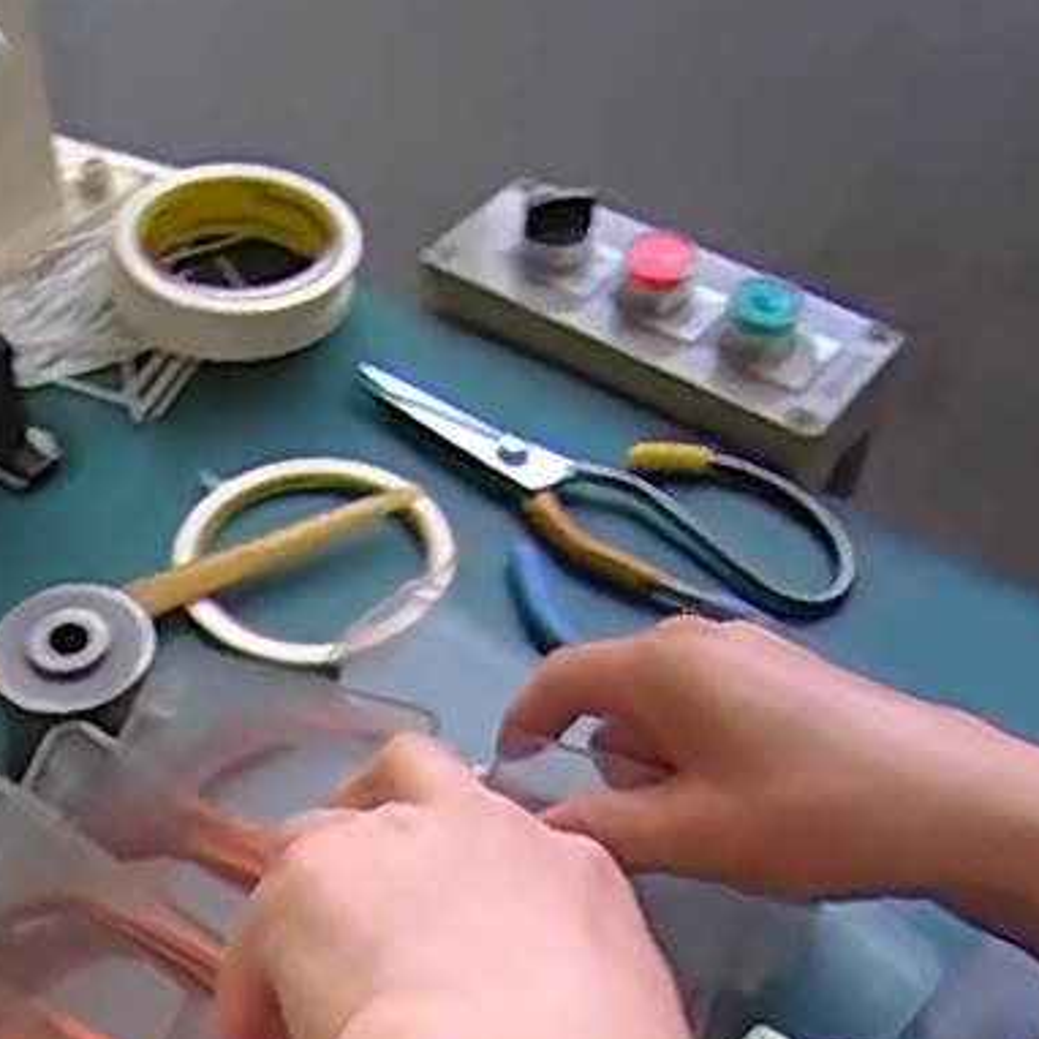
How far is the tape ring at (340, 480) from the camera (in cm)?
52.0
